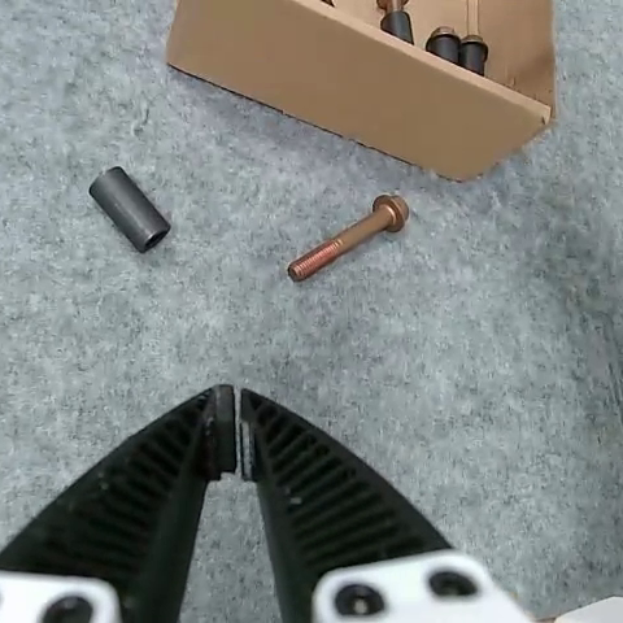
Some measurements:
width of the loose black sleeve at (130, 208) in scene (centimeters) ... 1.7
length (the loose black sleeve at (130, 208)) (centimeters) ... 3.7
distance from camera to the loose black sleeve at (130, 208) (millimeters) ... 244
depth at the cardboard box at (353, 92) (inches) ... 10.9
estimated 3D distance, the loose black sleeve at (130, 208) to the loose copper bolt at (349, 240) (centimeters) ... 10.1
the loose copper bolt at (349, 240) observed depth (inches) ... 10.8
